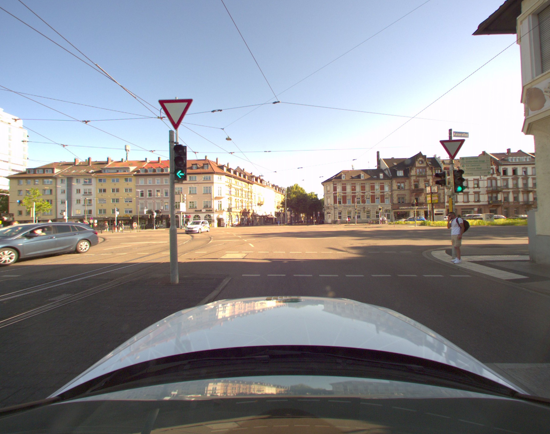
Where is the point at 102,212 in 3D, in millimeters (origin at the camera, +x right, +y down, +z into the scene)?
(-46116, -1187, 58584)

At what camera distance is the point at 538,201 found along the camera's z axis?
5897 millimetres

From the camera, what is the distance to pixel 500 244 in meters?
10.9

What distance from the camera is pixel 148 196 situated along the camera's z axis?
58.3 metres

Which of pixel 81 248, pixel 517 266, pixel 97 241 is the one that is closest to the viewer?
pixel 517 266

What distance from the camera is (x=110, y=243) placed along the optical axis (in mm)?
14751

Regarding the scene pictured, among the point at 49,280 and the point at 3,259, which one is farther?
the point at 3,259

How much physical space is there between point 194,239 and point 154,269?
32.5 ft

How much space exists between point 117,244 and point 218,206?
44.1m

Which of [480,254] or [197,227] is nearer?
[480,254]

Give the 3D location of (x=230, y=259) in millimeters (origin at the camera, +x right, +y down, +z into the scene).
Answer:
(-1576, 1486, 7666)

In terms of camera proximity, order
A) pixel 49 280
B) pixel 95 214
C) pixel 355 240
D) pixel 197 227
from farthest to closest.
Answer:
pixel 95 214 → pixel 197 227 → pixel 355 240 → pixel 49 280

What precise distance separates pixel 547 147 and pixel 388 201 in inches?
2164

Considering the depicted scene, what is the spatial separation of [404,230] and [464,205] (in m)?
49.4

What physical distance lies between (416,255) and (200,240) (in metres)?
13.1

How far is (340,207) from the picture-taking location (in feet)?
182

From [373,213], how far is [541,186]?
52703mm

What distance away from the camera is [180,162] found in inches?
192

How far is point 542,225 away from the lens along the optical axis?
5.83 metres

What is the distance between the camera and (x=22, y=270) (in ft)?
22.2

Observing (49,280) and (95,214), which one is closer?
(49,280)

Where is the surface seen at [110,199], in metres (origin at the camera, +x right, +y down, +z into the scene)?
(-43.77, -4.53, 58.53)

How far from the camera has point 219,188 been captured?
57815mm
